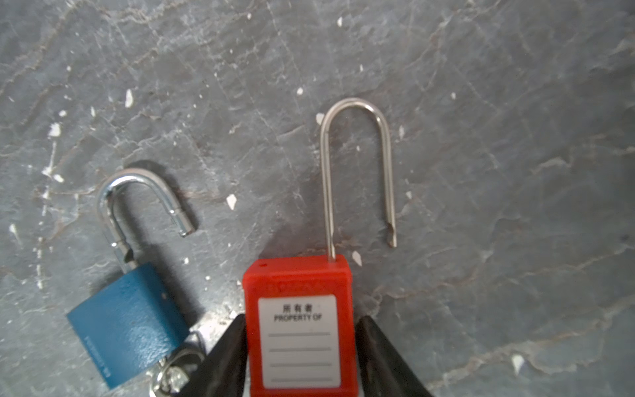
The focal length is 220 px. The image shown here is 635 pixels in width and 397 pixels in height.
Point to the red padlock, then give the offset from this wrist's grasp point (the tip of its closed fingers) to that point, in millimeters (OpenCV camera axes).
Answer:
(298,343), offset (-1, -4, -18)

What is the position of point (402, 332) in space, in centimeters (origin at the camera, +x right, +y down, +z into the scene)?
(4.3, 5.4, 9.6)

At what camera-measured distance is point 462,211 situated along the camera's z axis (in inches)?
3.65

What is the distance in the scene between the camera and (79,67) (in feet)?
0.322

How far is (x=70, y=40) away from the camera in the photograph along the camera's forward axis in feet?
0.321

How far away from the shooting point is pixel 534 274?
93mm

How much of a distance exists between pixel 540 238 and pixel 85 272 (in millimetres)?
199

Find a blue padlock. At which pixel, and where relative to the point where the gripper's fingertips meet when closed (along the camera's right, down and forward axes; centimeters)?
(131, 323), offset (-6.7, -0.5, -0.7)

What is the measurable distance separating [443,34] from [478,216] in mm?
71

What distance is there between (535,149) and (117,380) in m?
0.190

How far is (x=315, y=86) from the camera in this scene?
9.3 cm

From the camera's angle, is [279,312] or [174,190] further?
[174,190]

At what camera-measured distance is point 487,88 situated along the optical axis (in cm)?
9.0

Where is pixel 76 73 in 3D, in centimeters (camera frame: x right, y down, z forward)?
(-10.0, -5.2, 9.8)

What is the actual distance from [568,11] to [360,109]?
0.087 m

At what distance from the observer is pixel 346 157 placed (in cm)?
9.4

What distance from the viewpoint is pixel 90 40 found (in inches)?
3.84

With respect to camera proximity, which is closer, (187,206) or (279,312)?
(279,312)
